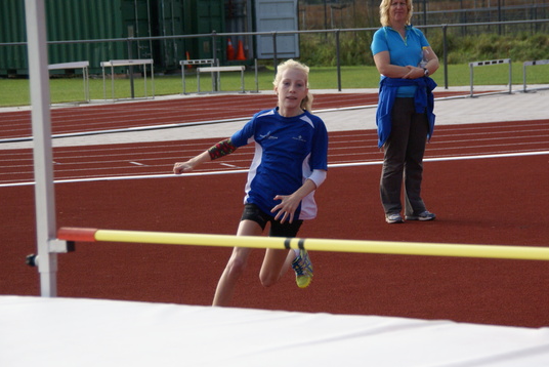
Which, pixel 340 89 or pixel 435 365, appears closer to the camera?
pixel 435 365

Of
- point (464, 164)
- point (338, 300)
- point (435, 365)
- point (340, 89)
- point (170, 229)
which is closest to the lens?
point (435, 365)

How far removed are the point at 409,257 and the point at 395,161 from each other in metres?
1.33

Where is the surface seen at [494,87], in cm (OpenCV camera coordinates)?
(510, -223, 2249)

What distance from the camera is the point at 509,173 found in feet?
34.9

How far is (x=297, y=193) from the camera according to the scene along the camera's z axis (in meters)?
4.96

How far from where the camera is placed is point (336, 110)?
19.0 metres

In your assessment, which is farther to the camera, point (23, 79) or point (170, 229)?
point (23, 79)

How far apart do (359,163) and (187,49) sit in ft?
70.8

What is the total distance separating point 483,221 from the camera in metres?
7.99

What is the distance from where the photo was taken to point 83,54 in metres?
30.5

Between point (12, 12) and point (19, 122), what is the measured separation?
13.2 meters

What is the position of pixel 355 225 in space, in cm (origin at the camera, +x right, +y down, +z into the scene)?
(68, 34, 804)

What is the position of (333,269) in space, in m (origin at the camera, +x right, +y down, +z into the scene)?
(0.40, 0.58, 6.54)

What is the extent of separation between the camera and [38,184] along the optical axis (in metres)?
4.25

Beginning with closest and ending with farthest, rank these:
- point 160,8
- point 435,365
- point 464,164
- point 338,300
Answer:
point 435,365 < point 338,300 < point 464,164 < point 160,8

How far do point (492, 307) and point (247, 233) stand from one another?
149 cm

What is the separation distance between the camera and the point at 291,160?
521 centimetres

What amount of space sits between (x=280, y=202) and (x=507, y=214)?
12.2 feet

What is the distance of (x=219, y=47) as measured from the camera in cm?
3181

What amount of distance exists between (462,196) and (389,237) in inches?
82.1

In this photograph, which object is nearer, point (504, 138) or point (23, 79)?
point (504, 138)

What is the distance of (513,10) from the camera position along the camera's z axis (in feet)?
136
